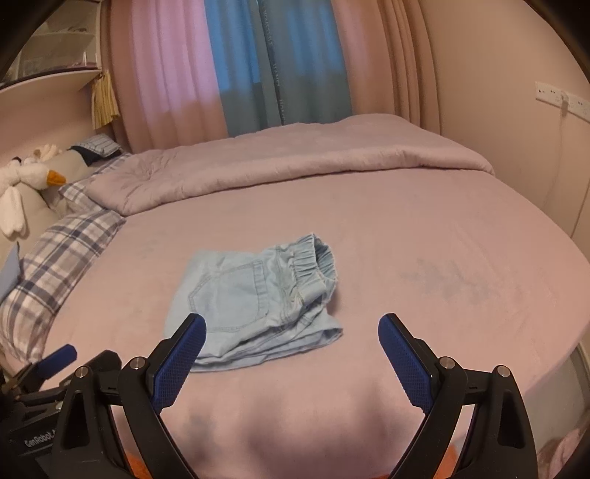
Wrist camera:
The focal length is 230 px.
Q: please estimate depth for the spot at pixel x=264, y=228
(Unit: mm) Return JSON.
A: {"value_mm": 471}
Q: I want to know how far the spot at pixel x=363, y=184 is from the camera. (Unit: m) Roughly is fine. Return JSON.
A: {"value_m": 0.59}
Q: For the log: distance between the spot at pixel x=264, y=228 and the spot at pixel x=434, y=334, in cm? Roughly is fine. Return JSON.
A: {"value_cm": 37}
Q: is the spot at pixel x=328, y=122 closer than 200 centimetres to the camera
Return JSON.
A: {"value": true}
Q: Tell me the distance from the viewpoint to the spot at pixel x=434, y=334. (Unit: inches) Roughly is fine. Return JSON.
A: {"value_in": 9}
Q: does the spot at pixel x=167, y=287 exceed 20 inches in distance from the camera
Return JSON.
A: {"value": false}
